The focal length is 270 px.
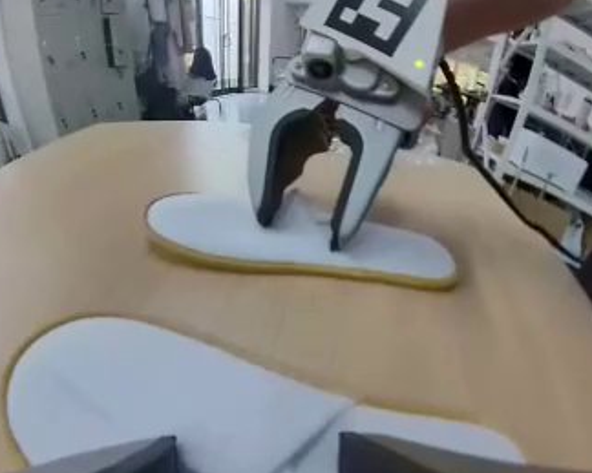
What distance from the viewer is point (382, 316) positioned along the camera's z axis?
16.7 cm

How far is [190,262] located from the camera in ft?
0.615

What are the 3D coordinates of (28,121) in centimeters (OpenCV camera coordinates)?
(-187.0, -98.3, 143.7)

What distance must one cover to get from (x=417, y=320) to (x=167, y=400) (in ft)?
0.507

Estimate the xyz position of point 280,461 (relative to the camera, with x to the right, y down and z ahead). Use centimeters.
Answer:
(-0.3, 8.0, 7.8)

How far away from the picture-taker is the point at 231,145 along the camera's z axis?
457 mm

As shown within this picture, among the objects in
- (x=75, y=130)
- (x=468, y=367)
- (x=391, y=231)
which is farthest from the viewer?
(x=75, y=130)

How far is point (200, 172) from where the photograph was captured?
0.343 metres

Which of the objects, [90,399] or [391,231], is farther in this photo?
[391,231]

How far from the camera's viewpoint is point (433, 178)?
1.423ft

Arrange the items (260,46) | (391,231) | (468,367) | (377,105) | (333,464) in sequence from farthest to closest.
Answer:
(260,46) > (391,231) > (377,105) > (468,367) > (333,464)

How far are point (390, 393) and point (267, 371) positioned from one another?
63 mm

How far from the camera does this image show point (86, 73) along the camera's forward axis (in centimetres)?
156.8

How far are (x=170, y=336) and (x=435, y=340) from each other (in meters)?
0.156

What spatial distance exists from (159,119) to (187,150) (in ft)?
9.710

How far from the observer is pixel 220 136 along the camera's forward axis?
0.508 metres

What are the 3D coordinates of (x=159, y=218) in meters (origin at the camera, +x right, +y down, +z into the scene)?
(-0.112, -0.019, 0.214)

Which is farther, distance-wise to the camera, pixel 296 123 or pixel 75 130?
pixel 75 130

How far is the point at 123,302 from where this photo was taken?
0.143 m

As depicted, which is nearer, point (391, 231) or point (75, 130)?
point (391, 231)

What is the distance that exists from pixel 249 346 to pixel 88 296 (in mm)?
115

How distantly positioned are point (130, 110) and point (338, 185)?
2507 mm

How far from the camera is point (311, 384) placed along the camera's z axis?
0.120 meters
